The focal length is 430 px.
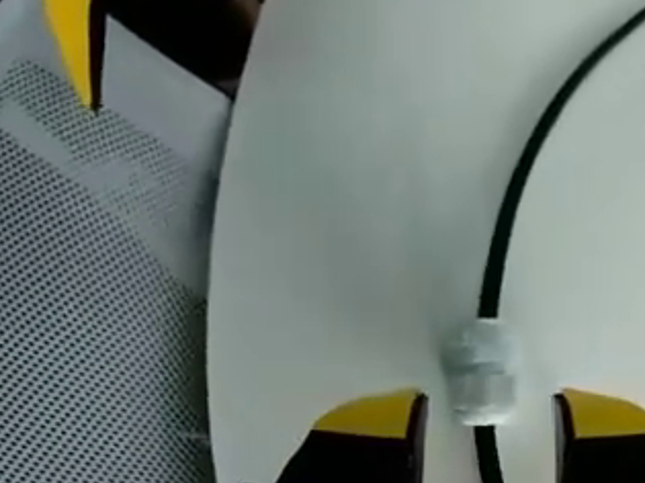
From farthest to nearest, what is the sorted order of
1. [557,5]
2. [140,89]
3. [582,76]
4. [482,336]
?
[140,89] → [557,5] → [582,76] → [482,336]

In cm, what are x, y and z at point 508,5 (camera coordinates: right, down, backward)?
(10.0, -13.7, -20.5)

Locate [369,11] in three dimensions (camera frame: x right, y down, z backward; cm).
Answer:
(2.3, -14.8, -25.3)

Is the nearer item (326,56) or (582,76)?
(582,76)

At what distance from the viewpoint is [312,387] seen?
0.158 meters

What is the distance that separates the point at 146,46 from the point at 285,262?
0.170 meters

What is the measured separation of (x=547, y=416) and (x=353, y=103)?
17.1 centimetres

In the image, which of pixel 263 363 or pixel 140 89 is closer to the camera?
pixel 263 363

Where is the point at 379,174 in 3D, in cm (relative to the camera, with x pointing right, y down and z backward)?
(2.5, -2.9, -18.7)

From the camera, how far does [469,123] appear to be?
0.585 ft

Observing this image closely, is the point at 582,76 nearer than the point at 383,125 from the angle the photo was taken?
Yes

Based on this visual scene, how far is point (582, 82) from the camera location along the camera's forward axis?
6.33 inches

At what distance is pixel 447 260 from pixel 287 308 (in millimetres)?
68

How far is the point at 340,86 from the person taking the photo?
0.226 meters

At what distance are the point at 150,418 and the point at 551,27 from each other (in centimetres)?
28.5

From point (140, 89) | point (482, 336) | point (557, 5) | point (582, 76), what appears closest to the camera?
point (482, 336)

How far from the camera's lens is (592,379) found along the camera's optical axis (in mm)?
113

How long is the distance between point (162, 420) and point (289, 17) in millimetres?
271

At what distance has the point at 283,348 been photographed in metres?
0.170

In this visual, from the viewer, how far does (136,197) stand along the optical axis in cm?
22.6

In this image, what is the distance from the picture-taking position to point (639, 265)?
4.71 inches

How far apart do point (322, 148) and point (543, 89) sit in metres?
0.110

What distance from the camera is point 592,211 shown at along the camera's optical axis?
13.6cm
